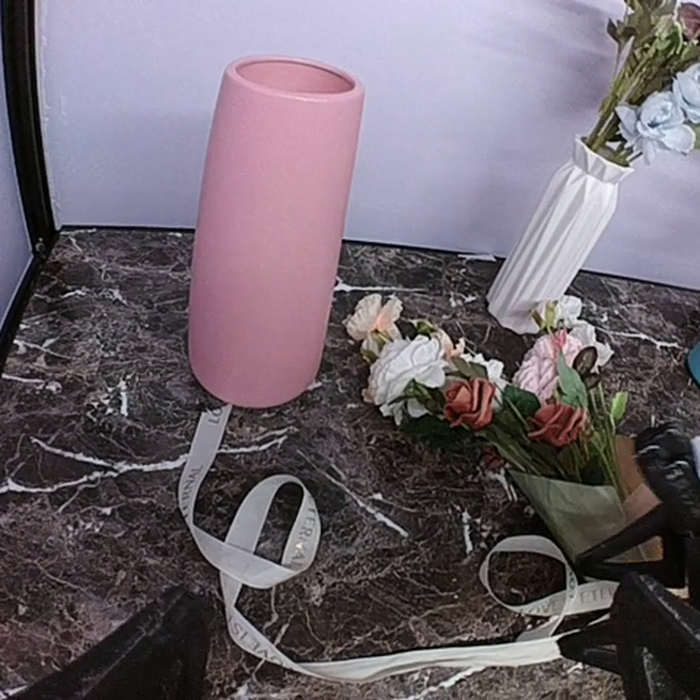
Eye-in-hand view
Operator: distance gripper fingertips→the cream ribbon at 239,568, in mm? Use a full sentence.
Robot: Measured from the fingertips, the cream ribbon at 239,568 is 266 millimetres away.
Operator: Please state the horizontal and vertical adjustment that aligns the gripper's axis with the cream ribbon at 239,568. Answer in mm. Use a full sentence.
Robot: The gripper should go 114 millimetres to the left and 177 millimetres down.
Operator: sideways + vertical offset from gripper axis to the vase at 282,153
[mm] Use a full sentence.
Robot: Aiming the tool tip at the vase at 282,153 without moving forward requires 71 millimetres to the left and 82 millimetres up.
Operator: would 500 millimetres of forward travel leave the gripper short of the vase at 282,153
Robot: No
